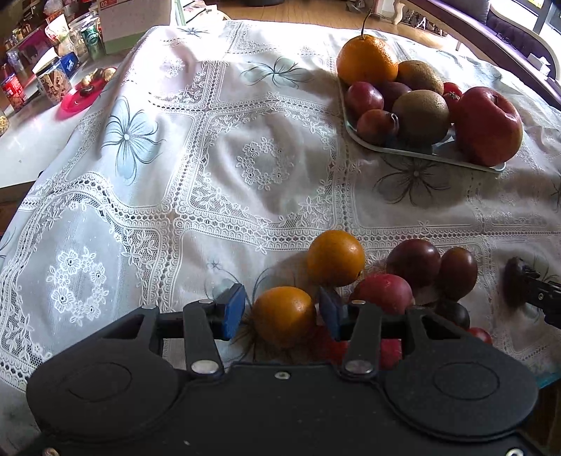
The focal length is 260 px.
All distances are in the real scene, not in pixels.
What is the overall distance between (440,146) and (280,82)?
0.169m

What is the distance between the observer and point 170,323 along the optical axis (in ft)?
0.287

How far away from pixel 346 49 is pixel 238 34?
0.617ft

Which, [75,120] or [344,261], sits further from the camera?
[75,120]

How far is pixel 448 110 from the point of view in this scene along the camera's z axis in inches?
7.45

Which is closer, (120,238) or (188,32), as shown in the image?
(120,238)

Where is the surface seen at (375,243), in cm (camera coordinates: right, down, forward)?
(7.1, 1.2, 19.3)

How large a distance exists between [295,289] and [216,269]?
51 millimetres

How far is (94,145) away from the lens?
6.33 inches

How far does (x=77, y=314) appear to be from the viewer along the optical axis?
108 mm

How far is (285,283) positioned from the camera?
17.6 centimetres

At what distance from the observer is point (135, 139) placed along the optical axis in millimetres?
185

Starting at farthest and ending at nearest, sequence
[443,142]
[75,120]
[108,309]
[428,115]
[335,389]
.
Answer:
1. [75,120]
2. [443,142]
3. [428,115]
4. [108,309]
5. [335,389]

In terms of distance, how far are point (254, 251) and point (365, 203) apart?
0.099 metres

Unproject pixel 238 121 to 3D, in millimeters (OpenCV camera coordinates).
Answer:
(-41, -97, 222)

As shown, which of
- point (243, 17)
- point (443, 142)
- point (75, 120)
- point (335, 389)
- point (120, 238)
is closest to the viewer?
point (335, 389)

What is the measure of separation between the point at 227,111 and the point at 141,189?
0.110 m

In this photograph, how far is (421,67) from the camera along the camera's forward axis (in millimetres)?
219

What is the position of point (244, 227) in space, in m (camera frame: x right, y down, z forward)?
(-0.028, -0.001, 0.186)

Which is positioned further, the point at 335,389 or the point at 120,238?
the point at 120,238

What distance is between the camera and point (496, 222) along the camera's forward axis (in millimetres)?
192

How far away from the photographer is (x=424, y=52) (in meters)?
0.350

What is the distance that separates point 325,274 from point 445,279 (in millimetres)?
92
